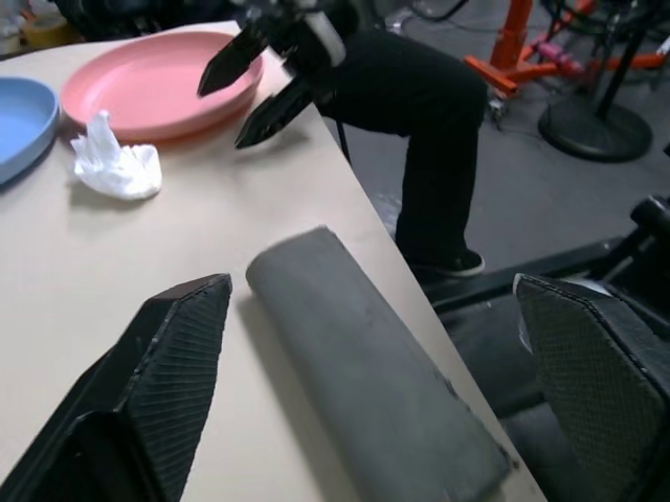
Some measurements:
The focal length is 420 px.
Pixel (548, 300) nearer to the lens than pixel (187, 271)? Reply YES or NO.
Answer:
YES
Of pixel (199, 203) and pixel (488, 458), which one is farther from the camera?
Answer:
pixel (199, 203)
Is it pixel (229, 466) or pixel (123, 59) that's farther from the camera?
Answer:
pixel (123, 59)
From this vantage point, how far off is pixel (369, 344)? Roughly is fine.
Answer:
19 centimeters
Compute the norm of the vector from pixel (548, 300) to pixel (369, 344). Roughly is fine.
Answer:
11 centimeters
